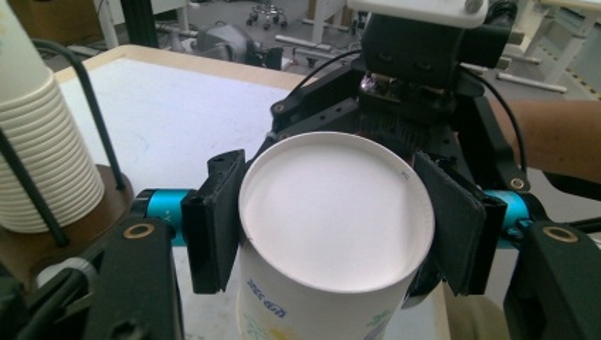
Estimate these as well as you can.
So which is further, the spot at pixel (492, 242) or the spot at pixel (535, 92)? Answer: The spot at pixel (535, 92).
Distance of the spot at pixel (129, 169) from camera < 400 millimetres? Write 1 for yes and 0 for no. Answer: 1
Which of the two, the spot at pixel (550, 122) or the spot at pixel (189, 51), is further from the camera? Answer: The spot at pixel (189, 51).
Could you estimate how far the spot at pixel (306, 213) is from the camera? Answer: Around 88 millimetres.
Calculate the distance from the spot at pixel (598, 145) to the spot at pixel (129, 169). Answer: Around 406 millimetres.
